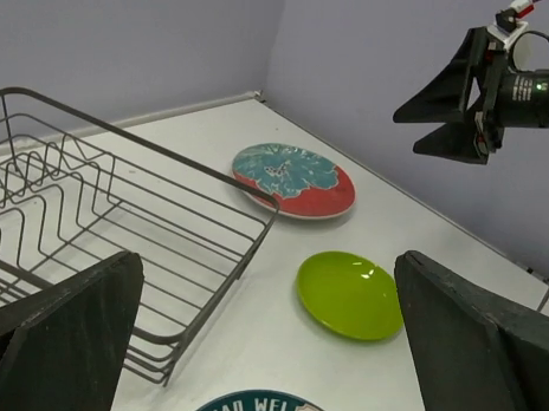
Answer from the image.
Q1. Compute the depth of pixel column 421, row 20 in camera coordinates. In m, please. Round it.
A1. Looks like 0.82 m.

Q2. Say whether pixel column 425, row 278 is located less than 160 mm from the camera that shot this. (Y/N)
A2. Y.

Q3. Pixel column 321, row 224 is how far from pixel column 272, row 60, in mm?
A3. approx 509 mm

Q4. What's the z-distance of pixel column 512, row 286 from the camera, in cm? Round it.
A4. 73 cm from the camera.

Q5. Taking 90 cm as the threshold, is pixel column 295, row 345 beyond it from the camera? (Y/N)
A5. N.

